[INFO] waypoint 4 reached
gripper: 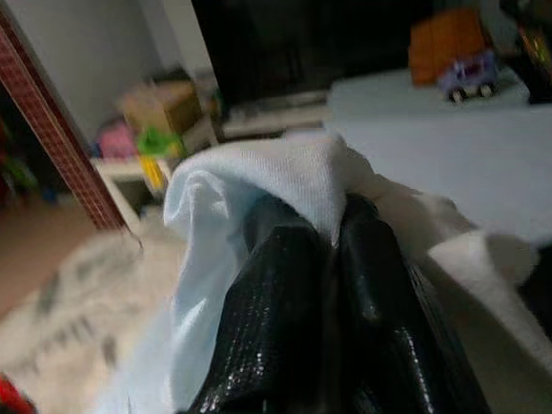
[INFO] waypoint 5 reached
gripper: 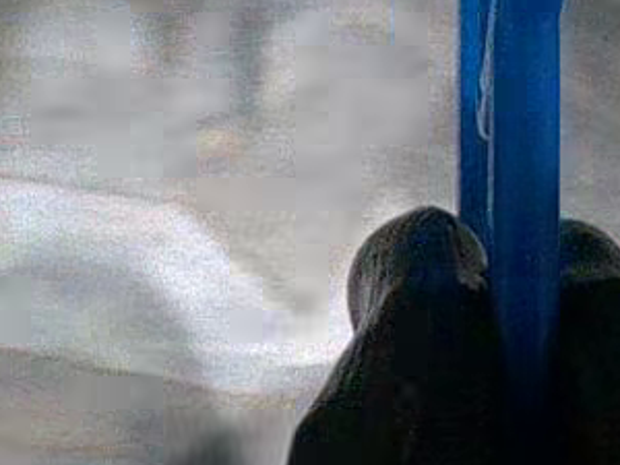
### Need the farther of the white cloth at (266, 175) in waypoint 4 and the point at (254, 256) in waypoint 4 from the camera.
The white cloth at (266, 175) in waypoint 4

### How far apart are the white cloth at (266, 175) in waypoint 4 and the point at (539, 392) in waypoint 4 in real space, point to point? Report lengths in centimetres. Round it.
7 centimetres

